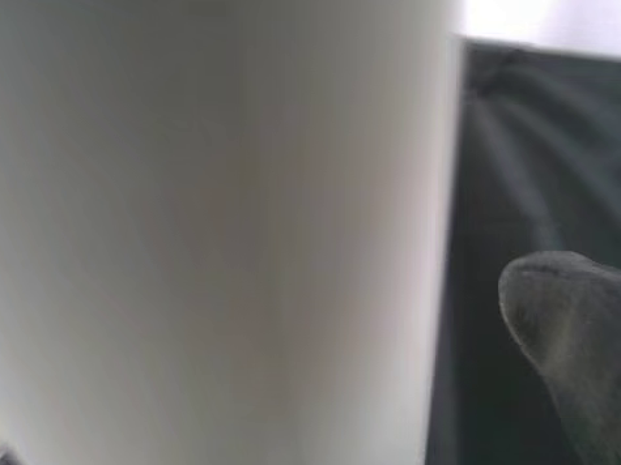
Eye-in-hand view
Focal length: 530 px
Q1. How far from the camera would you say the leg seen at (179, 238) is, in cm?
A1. It's about 5.8 cm away.

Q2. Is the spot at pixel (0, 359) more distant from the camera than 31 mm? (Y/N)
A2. Y.

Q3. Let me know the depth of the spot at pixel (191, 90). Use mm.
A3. It's 59 mm away.

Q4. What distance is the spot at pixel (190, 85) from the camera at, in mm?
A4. About 59 mm from the camera.

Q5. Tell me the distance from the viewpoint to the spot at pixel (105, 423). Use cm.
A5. About 6.0 cm.

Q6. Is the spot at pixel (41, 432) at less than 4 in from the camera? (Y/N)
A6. Y.

